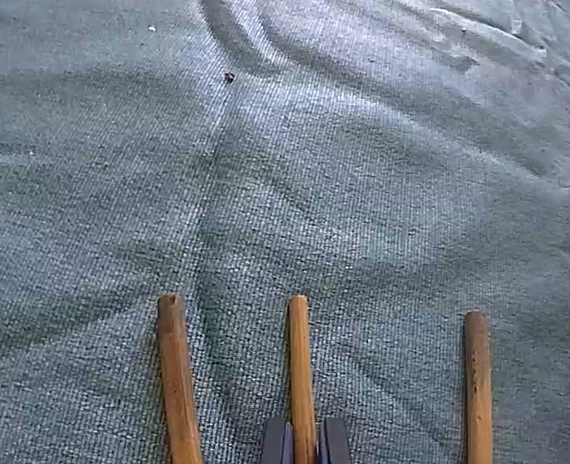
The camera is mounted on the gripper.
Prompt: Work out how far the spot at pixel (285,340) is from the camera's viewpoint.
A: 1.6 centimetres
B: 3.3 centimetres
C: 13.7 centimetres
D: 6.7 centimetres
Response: C: 13.7 centimetres

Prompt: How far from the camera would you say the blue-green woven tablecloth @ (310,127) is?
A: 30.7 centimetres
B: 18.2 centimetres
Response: B: 18.2 centimetres

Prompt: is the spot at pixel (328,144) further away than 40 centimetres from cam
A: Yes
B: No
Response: B: No

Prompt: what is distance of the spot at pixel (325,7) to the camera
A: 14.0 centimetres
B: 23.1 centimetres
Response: B: 23.1 centimetres

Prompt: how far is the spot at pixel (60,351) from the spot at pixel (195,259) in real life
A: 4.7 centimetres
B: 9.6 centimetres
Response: A: 4.7 centimetres

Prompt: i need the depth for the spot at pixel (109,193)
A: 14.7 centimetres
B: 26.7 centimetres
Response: A: 14.7 centimetres

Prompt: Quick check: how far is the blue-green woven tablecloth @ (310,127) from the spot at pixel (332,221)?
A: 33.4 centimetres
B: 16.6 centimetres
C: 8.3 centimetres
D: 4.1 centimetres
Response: D: 4.1 centimetres

